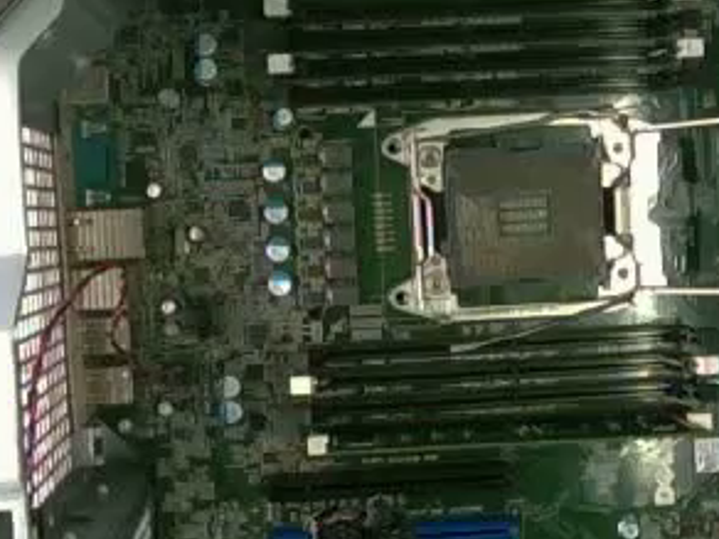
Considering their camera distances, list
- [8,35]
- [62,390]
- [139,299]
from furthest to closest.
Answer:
[139,299], [62,390], [8,35]

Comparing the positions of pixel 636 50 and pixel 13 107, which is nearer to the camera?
pixel 13 107

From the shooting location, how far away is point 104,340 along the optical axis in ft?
1.112

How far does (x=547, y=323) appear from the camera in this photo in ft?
1.196

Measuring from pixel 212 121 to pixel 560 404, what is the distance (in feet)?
0.545

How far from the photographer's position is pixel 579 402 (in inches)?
14.38

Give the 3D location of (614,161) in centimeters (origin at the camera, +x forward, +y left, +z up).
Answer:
(36.0, -9.4, 4.0)

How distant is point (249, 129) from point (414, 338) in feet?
0.322

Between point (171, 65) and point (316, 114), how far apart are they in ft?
0.184

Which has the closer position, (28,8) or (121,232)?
(28,8)

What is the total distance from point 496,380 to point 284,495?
8.9 cm

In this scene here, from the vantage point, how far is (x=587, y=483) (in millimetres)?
370

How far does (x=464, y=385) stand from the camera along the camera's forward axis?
36.3 cm

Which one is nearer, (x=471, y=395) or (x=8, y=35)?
(x=8, y=35)

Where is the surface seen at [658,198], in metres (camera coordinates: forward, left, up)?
(0.359, -0.109, 0.026)

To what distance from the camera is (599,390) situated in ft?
1.198

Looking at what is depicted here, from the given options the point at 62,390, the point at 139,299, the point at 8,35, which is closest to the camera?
the point at 8,35

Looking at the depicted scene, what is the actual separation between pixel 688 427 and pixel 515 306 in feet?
0.249

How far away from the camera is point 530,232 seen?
1.188 ft

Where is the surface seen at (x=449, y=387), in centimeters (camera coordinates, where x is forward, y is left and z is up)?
(36.3, -3.3, -4.4)

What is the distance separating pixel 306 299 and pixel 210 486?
78mm

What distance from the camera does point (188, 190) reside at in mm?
354

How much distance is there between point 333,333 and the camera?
0.360 meters
